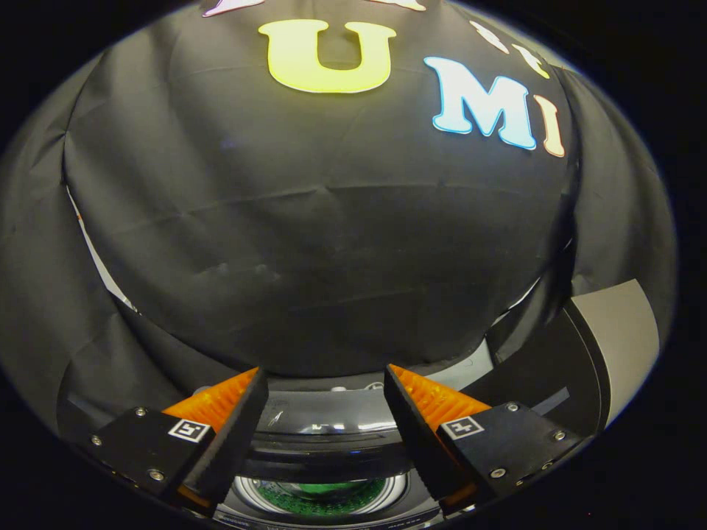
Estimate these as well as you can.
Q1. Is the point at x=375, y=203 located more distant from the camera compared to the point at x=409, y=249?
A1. No

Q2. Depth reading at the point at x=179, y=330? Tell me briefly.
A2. 531 mm, roughly.

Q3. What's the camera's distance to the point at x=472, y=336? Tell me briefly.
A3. It's roughly 1051 mm from the lens.

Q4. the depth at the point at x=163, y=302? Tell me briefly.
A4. Around 465 mm.

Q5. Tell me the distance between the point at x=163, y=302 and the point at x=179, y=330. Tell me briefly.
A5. It's about 129 mm.

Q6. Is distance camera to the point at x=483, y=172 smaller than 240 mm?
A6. No

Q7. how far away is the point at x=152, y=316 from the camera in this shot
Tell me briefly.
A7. Somewhere near 464 mm.

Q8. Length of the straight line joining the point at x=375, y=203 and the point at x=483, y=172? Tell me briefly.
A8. The distance is about 340 mm.

